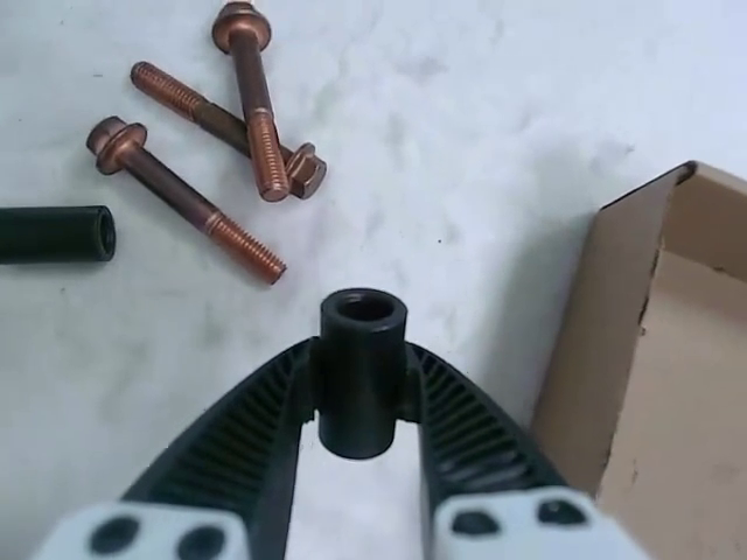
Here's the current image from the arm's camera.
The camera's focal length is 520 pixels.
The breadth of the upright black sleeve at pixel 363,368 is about 2.0 cm.
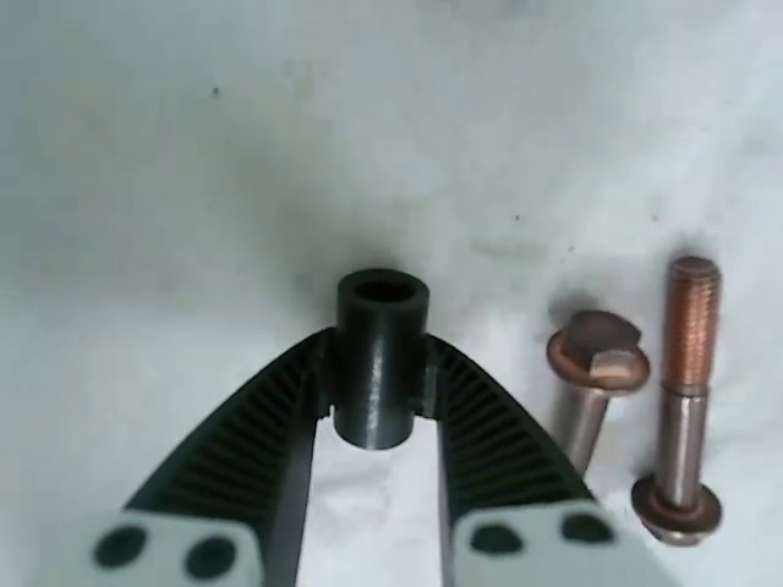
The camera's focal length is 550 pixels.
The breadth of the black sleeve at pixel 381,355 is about 2.6 cm.
